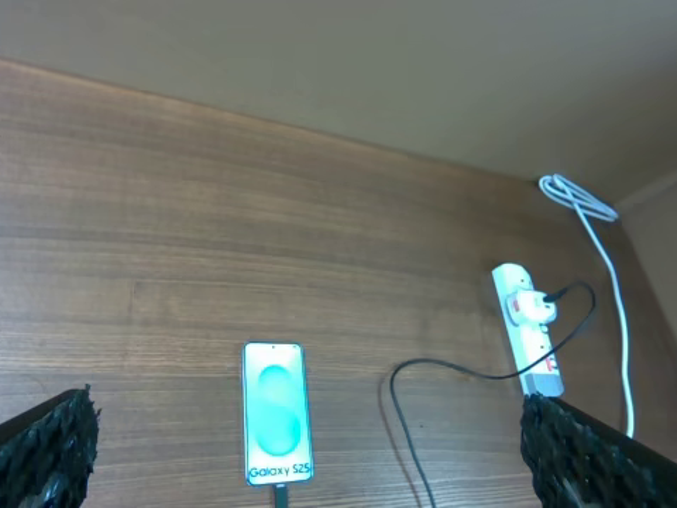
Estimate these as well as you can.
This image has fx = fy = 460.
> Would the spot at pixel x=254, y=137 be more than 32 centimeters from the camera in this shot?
yes
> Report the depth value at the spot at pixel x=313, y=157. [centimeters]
69.8 centimeters from the camera.
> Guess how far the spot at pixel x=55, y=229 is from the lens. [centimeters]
The camera is 48.1 centimeters from the spot at pixel x=55, y=229.
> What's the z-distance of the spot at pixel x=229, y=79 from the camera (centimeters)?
61.8 centimeters or so.
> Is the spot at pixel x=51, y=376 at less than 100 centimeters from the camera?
yes
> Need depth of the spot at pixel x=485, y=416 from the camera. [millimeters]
610 millimeters, roughly.
